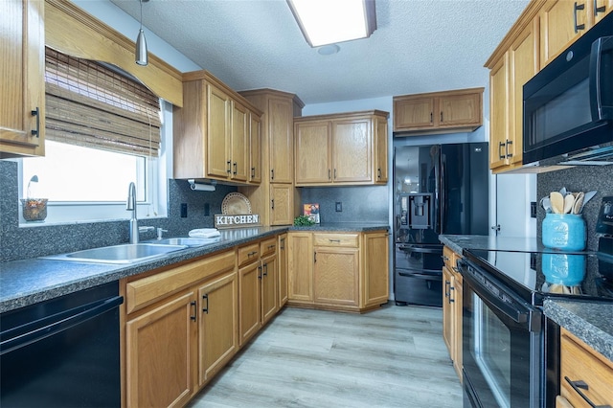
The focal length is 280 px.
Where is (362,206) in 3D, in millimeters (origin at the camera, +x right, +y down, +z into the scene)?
(701, 30, 3564)

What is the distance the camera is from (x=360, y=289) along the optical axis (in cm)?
290

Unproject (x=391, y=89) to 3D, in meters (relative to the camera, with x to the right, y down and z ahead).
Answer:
(0.96, -1.29, 3.22)

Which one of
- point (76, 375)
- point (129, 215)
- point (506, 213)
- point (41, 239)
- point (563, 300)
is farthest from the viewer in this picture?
point (506, 213)

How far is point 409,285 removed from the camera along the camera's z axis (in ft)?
10.2

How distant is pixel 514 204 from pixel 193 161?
2.82 metres

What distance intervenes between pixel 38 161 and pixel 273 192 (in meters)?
2.02

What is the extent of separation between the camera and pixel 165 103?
2.25m

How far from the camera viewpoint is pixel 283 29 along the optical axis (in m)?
2.08

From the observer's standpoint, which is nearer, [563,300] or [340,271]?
[563,300]

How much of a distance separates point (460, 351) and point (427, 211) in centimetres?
157

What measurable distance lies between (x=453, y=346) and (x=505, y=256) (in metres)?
0.87

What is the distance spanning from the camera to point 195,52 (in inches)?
94.3

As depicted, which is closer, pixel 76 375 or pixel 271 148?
pixel 76 375

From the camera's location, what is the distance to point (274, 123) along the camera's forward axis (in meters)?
3.24

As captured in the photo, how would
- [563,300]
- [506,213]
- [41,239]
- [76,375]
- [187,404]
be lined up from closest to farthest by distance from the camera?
[563,300] → [76,375] → [41,239] → [187,404] → [506,213]

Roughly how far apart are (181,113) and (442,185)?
8.41ft

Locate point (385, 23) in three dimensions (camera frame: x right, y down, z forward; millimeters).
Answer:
(564, -1289, 2033)

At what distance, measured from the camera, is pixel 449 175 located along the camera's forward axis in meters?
2.95

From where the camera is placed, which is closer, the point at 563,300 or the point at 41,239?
the point at 563,300

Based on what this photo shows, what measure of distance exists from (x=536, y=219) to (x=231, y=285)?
2178mm

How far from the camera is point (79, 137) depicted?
162 cm

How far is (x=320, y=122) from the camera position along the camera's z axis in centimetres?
331
